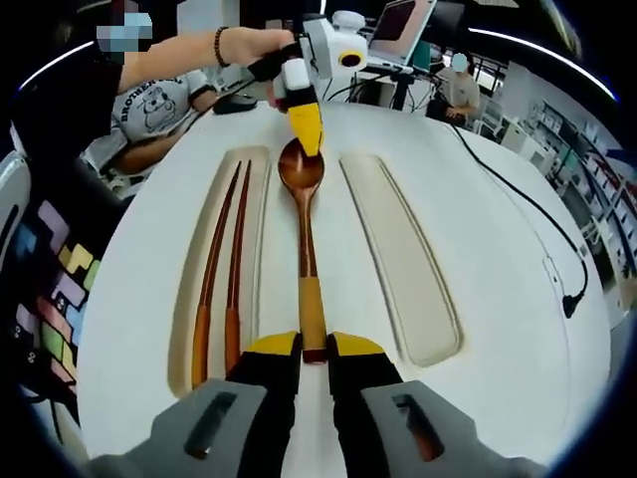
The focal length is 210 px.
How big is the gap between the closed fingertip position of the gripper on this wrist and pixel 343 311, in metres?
0.01

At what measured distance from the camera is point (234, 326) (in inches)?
4.63

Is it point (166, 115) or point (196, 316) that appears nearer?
point (196, 316)

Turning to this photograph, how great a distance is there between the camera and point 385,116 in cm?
38.4

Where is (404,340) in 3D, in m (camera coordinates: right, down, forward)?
(0.060, 0.069, 0.122)

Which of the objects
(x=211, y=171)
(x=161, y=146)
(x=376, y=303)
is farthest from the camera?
(x=161, y=146)

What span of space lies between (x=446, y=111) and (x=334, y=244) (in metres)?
2.15

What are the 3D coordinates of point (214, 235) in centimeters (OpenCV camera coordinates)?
(-8.5, -0.2, 16.1)

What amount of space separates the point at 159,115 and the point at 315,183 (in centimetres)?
62.0

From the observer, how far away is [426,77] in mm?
1191

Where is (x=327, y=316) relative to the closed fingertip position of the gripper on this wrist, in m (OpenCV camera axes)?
(-0.004, -0.004, 0.004)

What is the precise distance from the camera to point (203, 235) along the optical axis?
163 mm

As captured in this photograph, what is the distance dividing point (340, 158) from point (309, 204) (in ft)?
0.35

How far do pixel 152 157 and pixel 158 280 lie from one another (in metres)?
0.51

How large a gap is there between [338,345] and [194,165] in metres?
0.27

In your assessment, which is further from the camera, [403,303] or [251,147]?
[251,147]

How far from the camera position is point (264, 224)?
6.89 inches

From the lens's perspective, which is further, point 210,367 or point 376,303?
point 376,303

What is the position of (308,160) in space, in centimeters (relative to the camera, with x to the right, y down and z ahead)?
(-0.8, -7.4, 19.0)

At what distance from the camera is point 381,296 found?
0.467 feet

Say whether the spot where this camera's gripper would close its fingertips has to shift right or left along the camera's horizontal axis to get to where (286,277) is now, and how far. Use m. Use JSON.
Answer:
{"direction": "left", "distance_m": 0.033}

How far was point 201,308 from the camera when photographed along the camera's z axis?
12.2cm

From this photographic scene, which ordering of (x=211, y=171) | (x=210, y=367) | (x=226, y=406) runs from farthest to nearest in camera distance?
(x=211, y=171)
(x=210, y=367)
(x=226, y=406)

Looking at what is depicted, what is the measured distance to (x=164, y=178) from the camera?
0.21 m

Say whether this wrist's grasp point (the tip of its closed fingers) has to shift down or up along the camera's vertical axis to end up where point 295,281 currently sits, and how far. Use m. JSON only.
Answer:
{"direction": "up", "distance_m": 0.025}

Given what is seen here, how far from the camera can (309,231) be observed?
16.3 centimetres

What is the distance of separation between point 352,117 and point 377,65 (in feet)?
0.47
